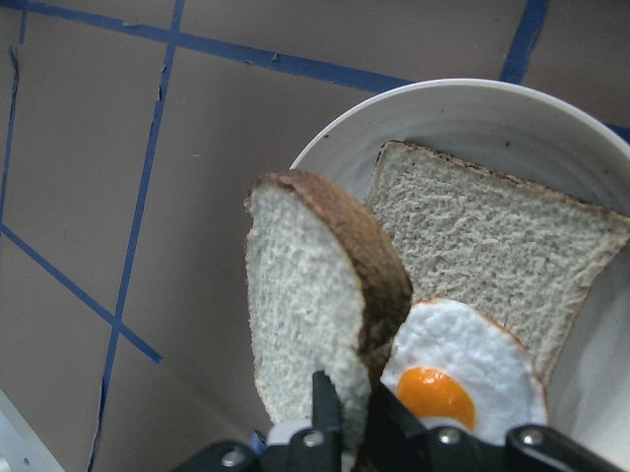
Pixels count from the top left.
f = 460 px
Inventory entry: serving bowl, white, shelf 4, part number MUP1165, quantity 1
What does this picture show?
A gripper holds a slice of bread beside a white bowl that has another slice of bread and a fried egg in it.

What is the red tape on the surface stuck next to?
The tape is blue, not red; some runs beside the bowl.

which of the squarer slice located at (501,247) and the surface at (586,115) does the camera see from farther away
the squarer slice located at (501,247)

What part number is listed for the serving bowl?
MUP1165

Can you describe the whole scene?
A dark gripper at the bottom of the view is holding a thick slice of bread with a brown crust. To the right is a white bowl containing a flat slice of bread and a fried egg. The brownish-grey surface around it is marked with strips of blue tape.

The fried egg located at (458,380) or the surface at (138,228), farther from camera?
the surface at (138,228)

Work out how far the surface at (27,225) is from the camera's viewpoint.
48.0 cm

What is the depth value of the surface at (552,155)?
19.0 cm

